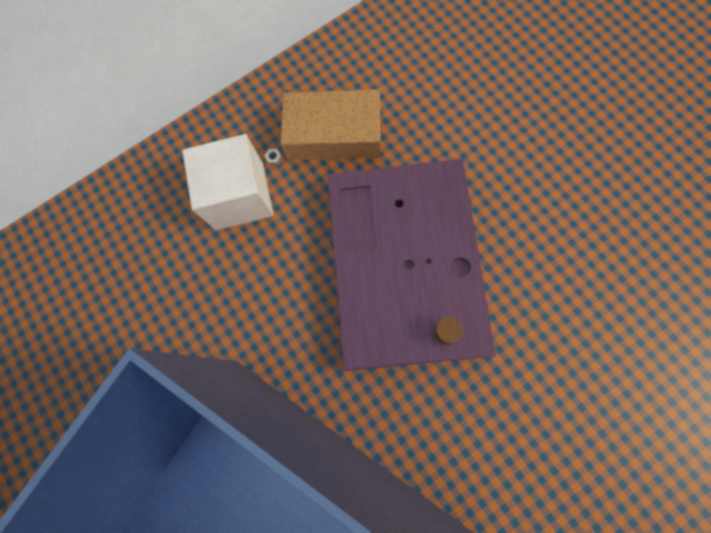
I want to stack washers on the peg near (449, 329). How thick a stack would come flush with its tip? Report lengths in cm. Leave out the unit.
2.1
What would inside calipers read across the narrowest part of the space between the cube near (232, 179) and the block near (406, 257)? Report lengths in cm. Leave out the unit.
5.4
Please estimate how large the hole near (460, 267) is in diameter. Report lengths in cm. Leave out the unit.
1.6
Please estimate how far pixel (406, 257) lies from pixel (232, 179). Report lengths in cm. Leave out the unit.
15.1
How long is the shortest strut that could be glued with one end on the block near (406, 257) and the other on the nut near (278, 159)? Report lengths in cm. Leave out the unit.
5.4
